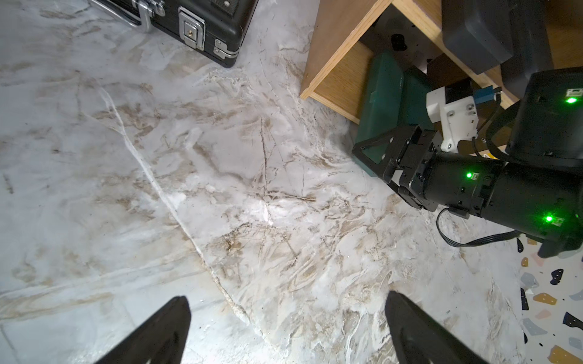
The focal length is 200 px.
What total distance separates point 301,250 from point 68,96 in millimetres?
306

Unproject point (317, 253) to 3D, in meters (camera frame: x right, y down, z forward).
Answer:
(0.044, 0.088, 0.299)

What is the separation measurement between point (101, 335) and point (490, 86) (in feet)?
1.505

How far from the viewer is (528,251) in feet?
1.900

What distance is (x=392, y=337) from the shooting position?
0.090 meters

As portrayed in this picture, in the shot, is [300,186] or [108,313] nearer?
[108,313]

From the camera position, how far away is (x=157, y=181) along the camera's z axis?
0.750 ft

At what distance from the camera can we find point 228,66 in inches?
10.95

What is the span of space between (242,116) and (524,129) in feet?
0.902

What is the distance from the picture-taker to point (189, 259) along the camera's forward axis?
0.756 feet

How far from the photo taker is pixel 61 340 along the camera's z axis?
18.0 cm

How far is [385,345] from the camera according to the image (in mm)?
325

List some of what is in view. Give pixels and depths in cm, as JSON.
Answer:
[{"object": "large black briefcase", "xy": [195, 18], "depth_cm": 22.0}, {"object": "dark green case", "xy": [383, 94], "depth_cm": 33.3}]

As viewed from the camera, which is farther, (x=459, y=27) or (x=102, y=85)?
(x=102, y=85)

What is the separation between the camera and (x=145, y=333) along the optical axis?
0.228 feet

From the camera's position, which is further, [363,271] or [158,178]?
[363,271]

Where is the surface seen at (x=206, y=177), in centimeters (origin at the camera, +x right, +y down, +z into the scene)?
(-10.0, -1.3, 25.1)

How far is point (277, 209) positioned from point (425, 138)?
0.624 feet
